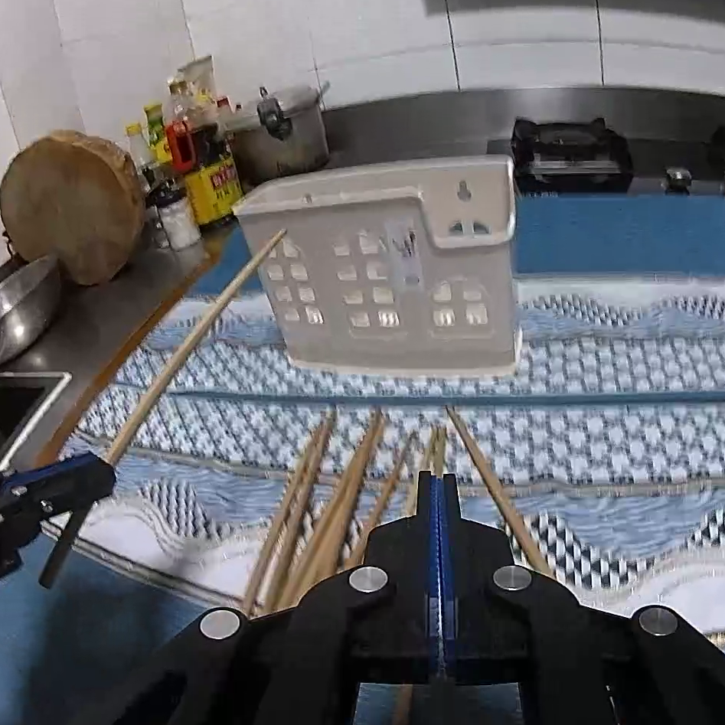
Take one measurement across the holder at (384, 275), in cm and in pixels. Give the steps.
Physical size ~ 15.9 cm
Opposite edges: (375, 165), (384, 374)
Apparent size = sqrt((384 - 375)**2 + (374 - 165)**2) = 209 px
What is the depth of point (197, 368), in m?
0.407
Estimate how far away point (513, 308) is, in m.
0.316
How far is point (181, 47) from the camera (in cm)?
85.5
